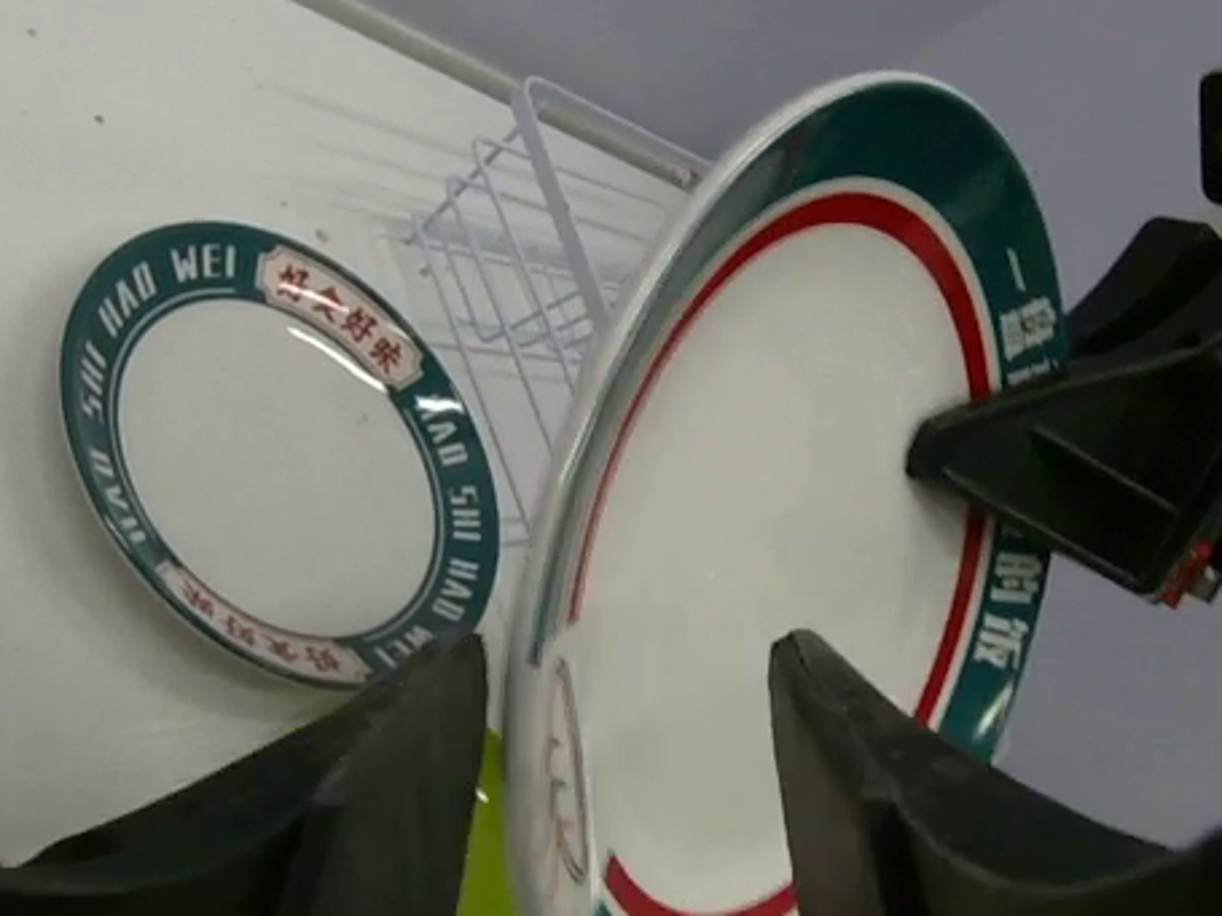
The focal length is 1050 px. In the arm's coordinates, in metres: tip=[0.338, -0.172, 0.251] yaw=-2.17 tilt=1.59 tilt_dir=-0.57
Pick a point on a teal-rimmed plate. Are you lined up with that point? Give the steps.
Teal-rimmed plate: at (855, 283)
Where the gripper would land if it went straight down: (555, 677)
Gap right in the image: about 0.035 m
Gap up in the image: about 0.096 m
Image right, in the arm's axes = (cos(yaw), sin(yaw)) = (cos(-2.17), sin(-2.17)) = (-0.564, -0.826)
Image up, in the arm's axes = (-sin(yaw), cos(yaw)) = (0.826, -0.564)
Move = gap right * image right + gap up * image up = 0.035 * (-0.564, -0.826) + 0.096 * (0.826, -0.564) = (0.060, -0.083) m
Target = tip + move = (0.338, -0.172) + (0.060, -0.083) = (0.398, -0.255) m
Distance to move = sqrt(0.060^2 + (-0.083)^2) = 0.102 m
Lined up (within 0.02 m)? 0.102 >= 0.02, so no
